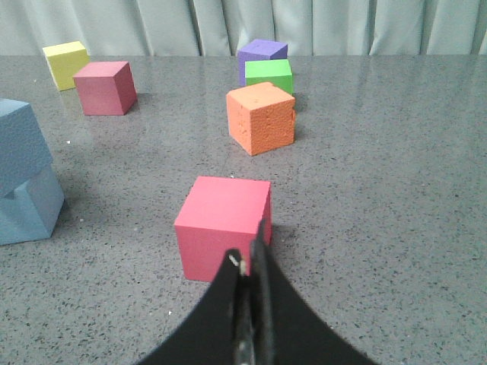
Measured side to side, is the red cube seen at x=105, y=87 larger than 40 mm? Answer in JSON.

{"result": true}

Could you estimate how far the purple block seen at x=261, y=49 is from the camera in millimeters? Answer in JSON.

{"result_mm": 581}

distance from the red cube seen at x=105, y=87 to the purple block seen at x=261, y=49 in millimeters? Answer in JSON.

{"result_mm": 239}

